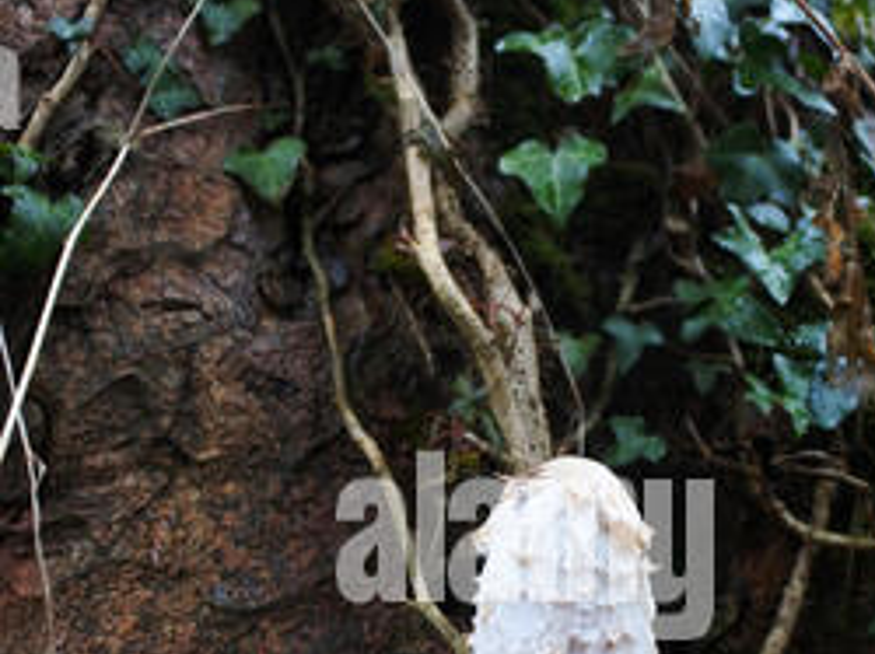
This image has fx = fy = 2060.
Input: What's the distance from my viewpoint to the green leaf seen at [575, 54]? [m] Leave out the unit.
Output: 0.659
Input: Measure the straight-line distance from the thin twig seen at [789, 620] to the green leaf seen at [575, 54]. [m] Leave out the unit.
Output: 0.196
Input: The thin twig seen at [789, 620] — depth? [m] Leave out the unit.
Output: 0.678
